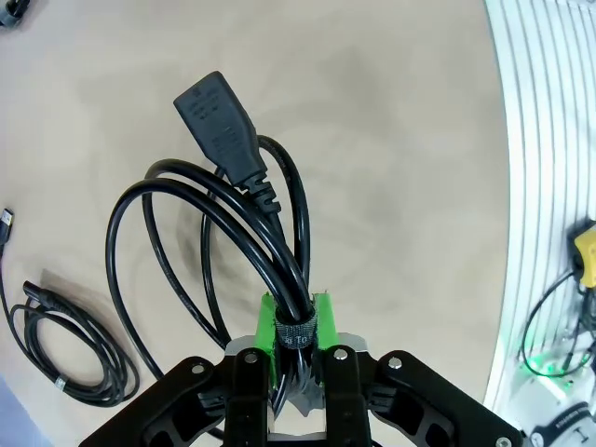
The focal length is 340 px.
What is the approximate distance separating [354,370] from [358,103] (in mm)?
177

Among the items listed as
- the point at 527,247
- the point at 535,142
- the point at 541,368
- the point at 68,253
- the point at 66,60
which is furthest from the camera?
the point at 541,368

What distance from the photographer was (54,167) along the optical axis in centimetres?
22.1

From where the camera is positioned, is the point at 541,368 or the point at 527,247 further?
the point at 541,368

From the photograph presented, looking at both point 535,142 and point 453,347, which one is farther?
point 535,142

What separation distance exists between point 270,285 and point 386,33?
18.9cm

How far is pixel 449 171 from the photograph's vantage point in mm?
232

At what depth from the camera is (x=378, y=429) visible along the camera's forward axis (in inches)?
12.36

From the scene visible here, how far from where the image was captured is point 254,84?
0.210 meters

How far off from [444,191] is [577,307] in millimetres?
493

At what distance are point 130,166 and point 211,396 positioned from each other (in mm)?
187

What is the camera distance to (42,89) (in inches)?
7.88

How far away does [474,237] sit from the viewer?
0.249 metres

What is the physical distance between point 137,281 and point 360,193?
0.618 ft

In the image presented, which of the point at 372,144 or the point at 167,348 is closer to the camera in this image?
the point at 372,144

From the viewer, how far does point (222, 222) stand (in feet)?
0.400

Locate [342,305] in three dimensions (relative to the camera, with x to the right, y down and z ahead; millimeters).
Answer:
(36, 60, 263)

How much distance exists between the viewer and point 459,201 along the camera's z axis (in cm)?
23.9

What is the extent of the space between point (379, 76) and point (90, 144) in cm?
21.6

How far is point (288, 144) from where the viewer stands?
8.80 inches

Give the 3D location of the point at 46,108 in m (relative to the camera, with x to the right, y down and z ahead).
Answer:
(-0.201, -0.098, 0.205)

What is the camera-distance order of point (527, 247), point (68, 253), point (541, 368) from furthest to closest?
point (541, 368)
point (527, 247)
point (68, 253)

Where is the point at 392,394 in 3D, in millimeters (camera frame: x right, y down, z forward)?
(31, 52, 96)
